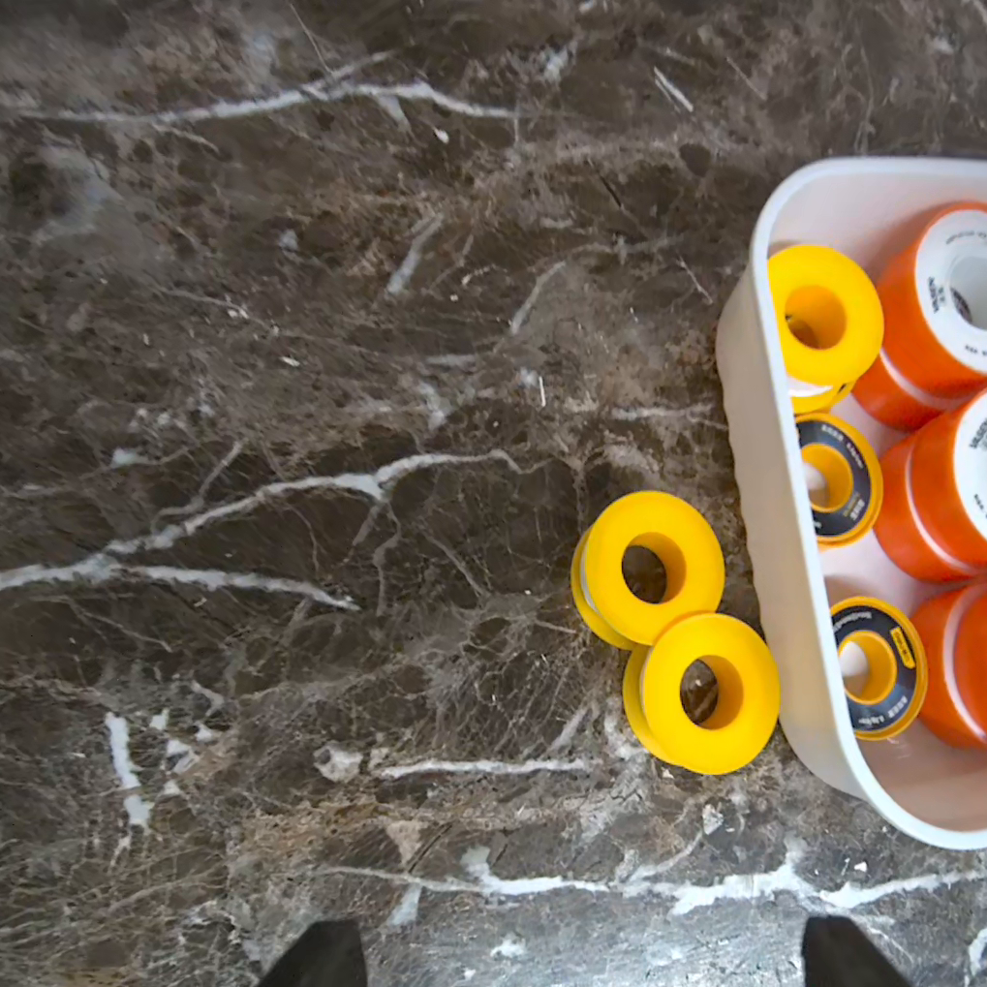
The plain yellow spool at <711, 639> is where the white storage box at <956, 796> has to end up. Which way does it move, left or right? Left.
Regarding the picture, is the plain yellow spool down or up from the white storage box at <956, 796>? Up.
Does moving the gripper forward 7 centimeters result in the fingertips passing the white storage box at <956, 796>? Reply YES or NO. NO.
